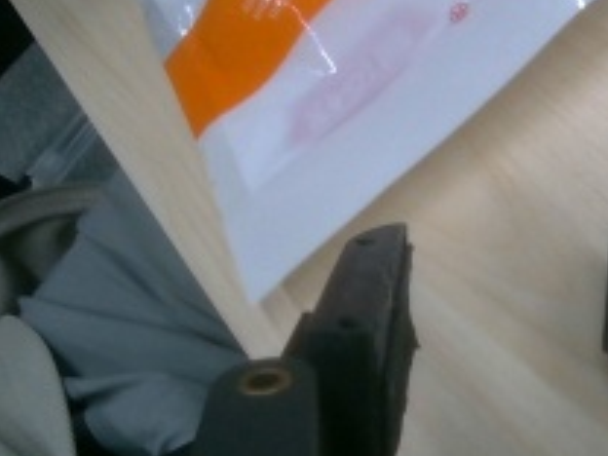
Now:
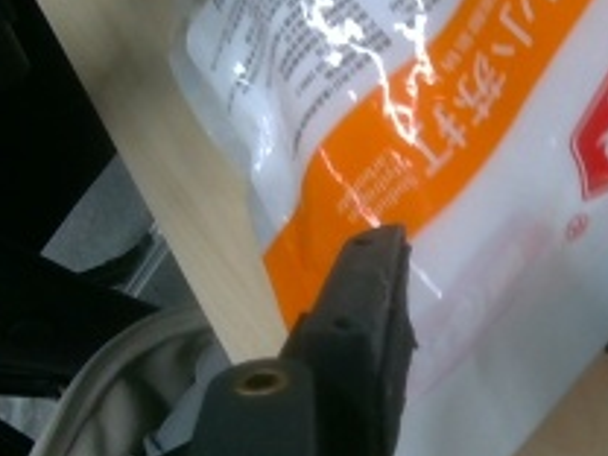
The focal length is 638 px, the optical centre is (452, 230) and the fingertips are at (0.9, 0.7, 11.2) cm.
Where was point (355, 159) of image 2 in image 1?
out of view
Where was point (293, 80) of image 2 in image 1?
out of view
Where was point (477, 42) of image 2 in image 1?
out of view
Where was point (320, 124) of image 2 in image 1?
out of view
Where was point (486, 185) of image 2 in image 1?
out of view
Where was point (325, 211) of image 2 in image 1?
[231, 12]
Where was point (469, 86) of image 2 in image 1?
out of view
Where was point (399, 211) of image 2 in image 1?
[293, 4]
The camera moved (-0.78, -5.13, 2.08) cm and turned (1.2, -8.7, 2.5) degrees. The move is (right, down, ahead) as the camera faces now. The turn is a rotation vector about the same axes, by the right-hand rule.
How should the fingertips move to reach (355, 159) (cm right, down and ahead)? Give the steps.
Match in image 1: out of view, so can't triangulate
Depth ≈ 15.4 cm
Right of the camera = (x − centre x) × depth ÷ focal length = (355 − 452) × 15.4 ÷ 638 = -2.3 cm
Down from the camera = (y − centre y) × depth ÷ focal length = (159 − 230) × 15.4 ÷ 638 = -1.7 cm
Offset = (right, down, depth) − fingertips = (-2.3, -1.7, 15.4) − (0.9, 0.7, 11.2) = (-3.2, -2.4, 4.2) cm
Would the fingertips close on that exact spot? no
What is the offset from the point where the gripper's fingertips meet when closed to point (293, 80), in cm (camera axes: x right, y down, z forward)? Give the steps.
Match in image 1: out of view, so can't triangulate
Depth ≈ 16.6 cm
Right of the camera = (x − centre x) × depth ÷ focal length = (293 − 452) × 16.6 ÷ 638 = -4.1 cm
Down from the camera = (y − centre y) × depth ÷ focal length = (80 − 230) × 16.6 ÷ 638 = -3.9 cm
Offset = (right, down, depth) − fingertips = (-4.1, -3.9, 16.6) − (0.9, 0.7, 11.2) = (-5.0, -4.6, 5.4) cm
Would the fingertips close on that exact spot? no
